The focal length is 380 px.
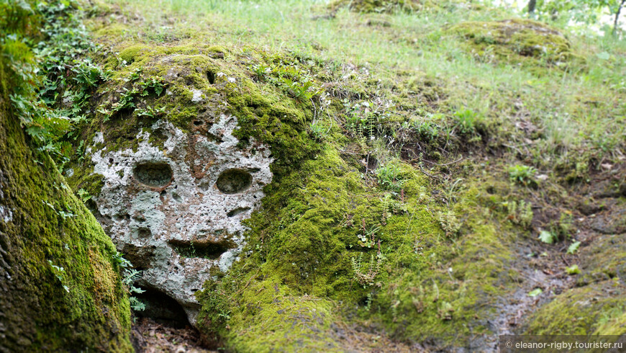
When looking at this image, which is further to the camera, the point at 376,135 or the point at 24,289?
the point at 376,135

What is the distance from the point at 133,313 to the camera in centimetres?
394

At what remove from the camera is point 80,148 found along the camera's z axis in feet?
14.5

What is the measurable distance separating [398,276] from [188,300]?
2.21m

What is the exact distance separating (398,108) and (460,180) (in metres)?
1.50

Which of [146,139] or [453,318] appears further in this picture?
[146,139]

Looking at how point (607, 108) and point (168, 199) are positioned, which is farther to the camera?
point (607, 108)

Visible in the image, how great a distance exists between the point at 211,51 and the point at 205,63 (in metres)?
0.58

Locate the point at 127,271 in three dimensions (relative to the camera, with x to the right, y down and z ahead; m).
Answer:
(-1.93, 0.99, 3.97)

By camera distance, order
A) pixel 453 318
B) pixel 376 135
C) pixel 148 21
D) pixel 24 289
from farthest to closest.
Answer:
pixel 148 21, pixel 376 135, pixel 453 318, pixel 24 289

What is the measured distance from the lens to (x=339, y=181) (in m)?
4.63

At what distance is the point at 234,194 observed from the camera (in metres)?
4.29

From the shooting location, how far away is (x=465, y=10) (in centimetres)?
1025

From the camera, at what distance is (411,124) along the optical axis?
5.41 metres

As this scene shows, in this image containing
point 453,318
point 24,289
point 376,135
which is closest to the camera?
point 24,289

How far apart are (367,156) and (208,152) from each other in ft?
6.72

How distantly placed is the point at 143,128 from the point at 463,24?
25.6 feet

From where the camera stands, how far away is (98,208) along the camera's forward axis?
13.6 feet

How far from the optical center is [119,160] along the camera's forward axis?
4223mm

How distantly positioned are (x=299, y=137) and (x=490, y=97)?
128 inches

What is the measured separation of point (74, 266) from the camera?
3.02 meters

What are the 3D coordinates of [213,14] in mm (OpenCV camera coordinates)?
(-1992, -3229, 7609)

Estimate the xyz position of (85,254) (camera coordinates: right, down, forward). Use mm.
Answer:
(-1929, 661, 3225)
